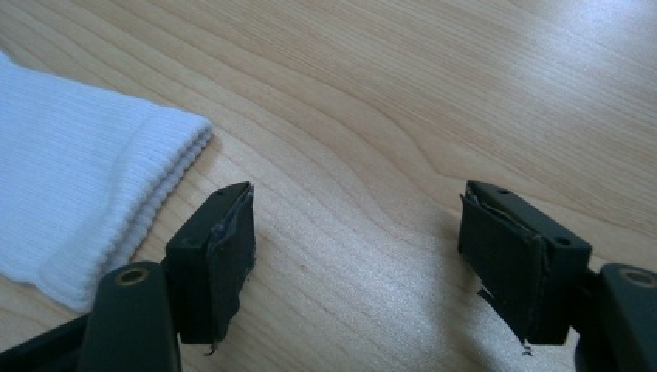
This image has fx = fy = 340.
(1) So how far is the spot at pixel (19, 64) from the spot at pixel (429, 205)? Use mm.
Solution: roughly 183 mm
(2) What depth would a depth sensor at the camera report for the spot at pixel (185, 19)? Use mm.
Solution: roughly 159 mm
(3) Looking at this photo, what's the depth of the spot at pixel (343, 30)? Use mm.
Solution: roughly 154 mm
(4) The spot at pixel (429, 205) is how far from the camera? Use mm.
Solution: roughly 114 mm
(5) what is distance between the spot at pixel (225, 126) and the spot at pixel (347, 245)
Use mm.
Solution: roughly 66 mm
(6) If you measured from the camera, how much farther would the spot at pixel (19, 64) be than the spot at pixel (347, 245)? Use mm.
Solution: roughly 39 mm
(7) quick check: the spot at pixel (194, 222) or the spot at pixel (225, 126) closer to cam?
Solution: the spot at pixel (194, 222)
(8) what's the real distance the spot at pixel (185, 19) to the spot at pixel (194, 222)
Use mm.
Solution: roughly 129 mm
